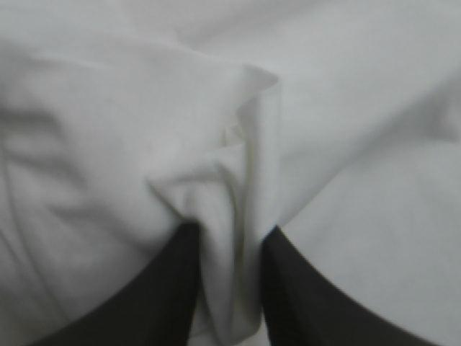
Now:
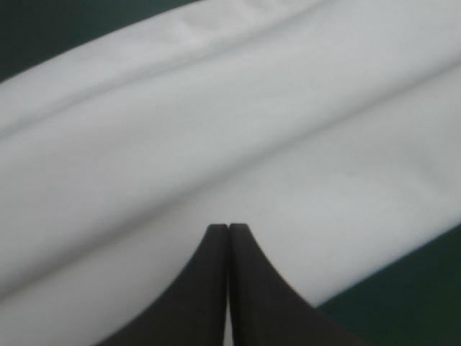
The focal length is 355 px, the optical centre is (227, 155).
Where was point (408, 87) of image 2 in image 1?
out of view
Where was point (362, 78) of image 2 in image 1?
out of view
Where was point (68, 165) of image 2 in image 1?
out of view
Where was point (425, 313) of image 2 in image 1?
out of view
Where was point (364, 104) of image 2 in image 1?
out of view
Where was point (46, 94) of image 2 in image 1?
out of view
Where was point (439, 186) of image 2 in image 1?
out of view
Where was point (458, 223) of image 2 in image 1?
out of view
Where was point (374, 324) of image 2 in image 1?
out of view
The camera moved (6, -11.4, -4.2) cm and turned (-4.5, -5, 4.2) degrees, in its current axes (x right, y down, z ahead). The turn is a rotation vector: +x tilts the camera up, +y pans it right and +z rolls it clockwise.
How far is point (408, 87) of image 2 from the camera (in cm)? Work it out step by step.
In image 1: out of view, so can't triangulate
Depth ~ 19.8 cm
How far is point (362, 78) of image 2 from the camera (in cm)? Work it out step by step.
In image 1: out of view, so can't triangulate
Depth ~ 19.3 cm
